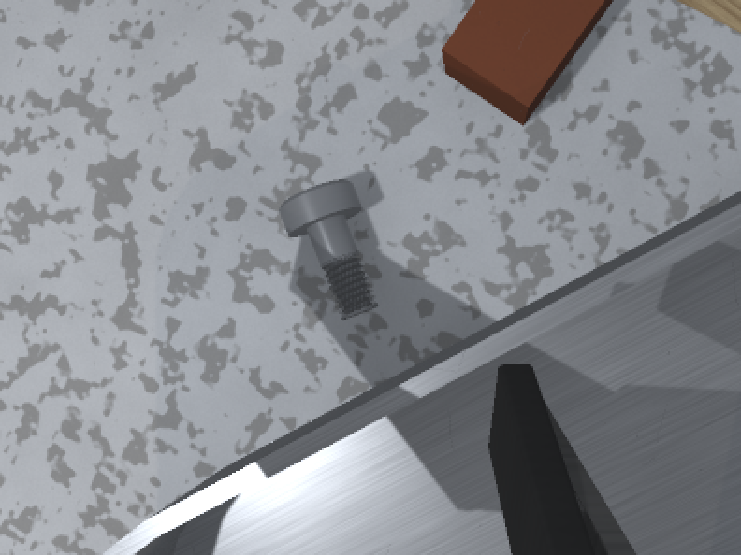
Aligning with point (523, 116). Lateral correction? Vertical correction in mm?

69 to the right / 13 up

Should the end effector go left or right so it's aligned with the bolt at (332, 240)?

right

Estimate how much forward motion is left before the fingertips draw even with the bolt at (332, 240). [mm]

94

